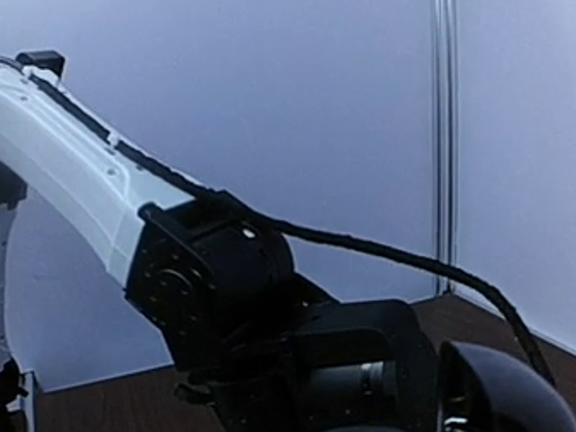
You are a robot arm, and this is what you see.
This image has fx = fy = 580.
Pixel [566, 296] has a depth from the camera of 0.766 metres.
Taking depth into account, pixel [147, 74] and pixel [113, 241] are 0.512 metres apart.
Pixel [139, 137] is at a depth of 0.780 metres.
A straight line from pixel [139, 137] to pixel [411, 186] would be 0.464 metres long.
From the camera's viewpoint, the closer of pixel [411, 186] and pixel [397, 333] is pixel [397, 333].
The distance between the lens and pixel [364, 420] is 0.255 metres.
